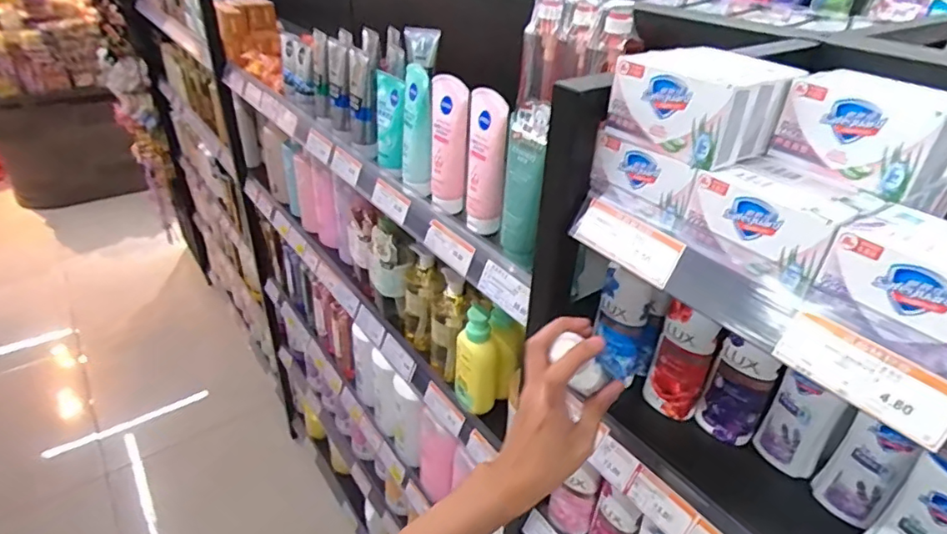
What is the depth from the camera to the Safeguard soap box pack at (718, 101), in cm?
43.2
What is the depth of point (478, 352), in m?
0.777
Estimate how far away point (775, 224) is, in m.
0.371
